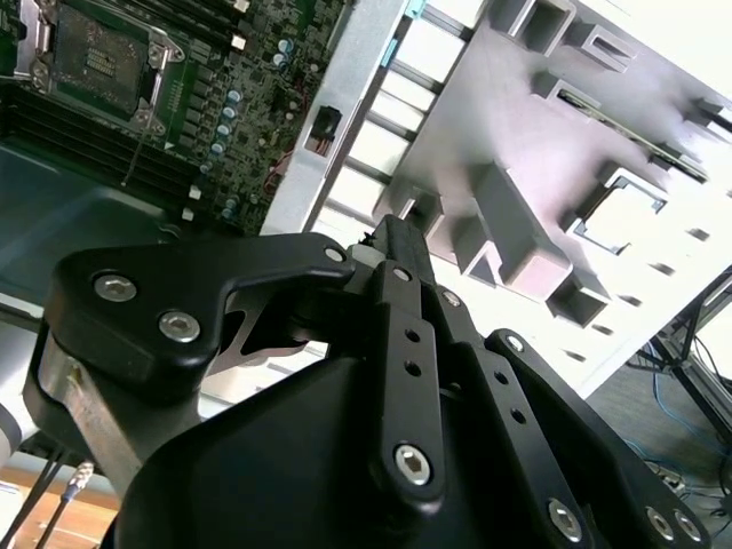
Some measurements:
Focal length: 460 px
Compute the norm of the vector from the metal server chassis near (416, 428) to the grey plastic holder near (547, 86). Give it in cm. 31 cm.
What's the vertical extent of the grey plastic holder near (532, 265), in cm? 14 cm.
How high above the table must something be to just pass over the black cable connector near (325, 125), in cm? 17 cm.
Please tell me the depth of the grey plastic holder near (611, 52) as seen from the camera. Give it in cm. 29 cm.
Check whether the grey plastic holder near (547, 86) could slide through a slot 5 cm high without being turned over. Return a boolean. True
